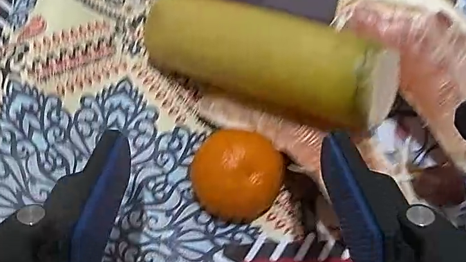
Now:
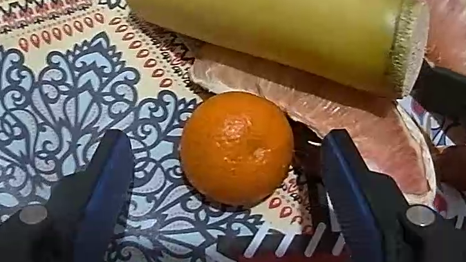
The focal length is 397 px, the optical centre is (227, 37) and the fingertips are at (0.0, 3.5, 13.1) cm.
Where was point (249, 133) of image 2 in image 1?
[245, 160]
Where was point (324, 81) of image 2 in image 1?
[305, 116]
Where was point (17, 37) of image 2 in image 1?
[55, 83]
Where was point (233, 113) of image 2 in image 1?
[233, 144]
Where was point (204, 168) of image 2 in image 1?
[211, 189]
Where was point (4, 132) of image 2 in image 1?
[48, 162]
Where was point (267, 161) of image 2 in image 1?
[261, 183]
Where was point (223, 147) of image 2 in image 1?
[226, 172]
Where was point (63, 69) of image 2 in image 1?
[94, 109]
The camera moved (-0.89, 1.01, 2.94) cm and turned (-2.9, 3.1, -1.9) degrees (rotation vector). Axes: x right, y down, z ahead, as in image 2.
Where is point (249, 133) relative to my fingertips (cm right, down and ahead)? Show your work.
Match in image 1: (245, 160)
Lens distortion: small
Corrected for the turn = (245, 160) rotated by (2.9, -3.1, 1.9) degrees = (220, 138)
Parallax in x = 220 - 249 = -29 px
Pixels from centre = 220 - 227 = -7 px
Depth = (focal length · move right - pixels from centre · move ahead) / parallax = (397 · (-0.89) - (-7) · 2.94) / (-29) = (-353.33 - (-20.58)) / (-29) = -332.75 / (-29) = 11.5 cm
Right of the camera = (x - centre x) · depth / focal length = (249 - 227) · 11.5 / 397 = 0.6 cm
Down from the camera = (y - centre y) · depth / focal length = (133 - 37) · 11.5 / 397 = 2.8 cm
From the fingertips = (right, down, depth) - fingertips = (0.6, 2.8, 11.5) - (0.0, 3.5, 13.1) = (0.6, -0.7, -1.6) cm
Between the fingers? maybe
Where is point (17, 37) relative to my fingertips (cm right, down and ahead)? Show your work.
Match in image 1: (55, 83)
Lens distortion: too large to triangulate
Estimated depth ≈ 13.4 cm
Right of the camera ≈ -7.9 cm
Down from the camera ≈ 0.0 cm
From the fingertips = (right, down, depth) - fingertips = (-7.9, 0.0, 13.4) - (0.0, 3.5, 13.1) = (-7.9, -3.5, 0.3) cm
Between the fingers? no
